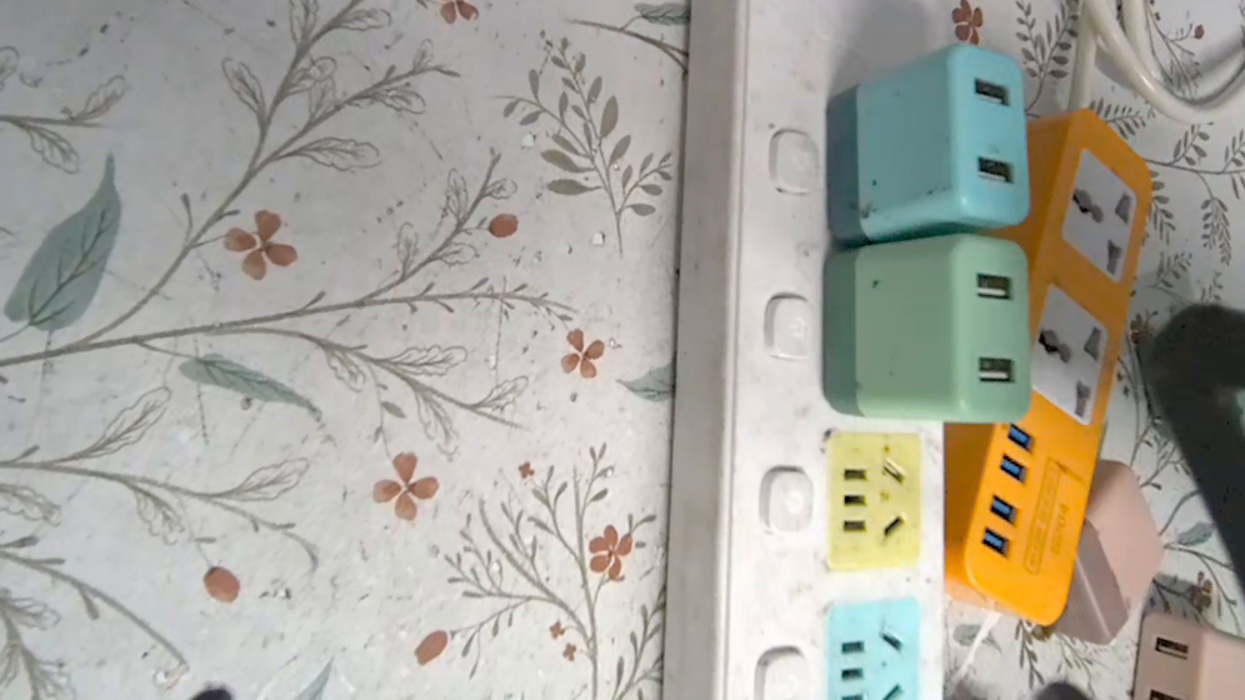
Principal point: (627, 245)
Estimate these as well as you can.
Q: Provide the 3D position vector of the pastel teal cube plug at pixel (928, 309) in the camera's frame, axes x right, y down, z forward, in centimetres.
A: (6.9, 1.2, 19.5)
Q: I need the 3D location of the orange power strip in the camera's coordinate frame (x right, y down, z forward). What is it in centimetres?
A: (12.3, 6.4, 26.5)
